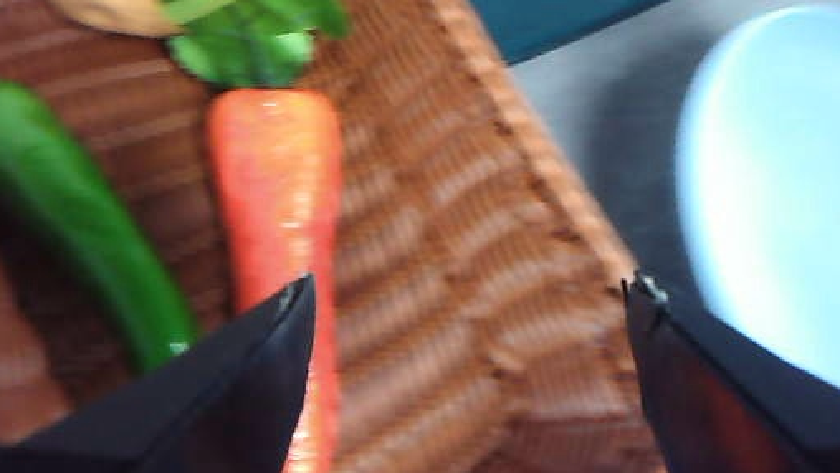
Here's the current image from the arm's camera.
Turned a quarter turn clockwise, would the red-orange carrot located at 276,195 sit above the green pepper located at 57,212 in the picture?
no
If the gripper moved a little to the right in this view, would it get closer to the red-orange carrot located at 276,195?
no
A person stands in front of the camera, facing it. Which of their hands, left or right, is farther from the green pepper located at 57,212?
left
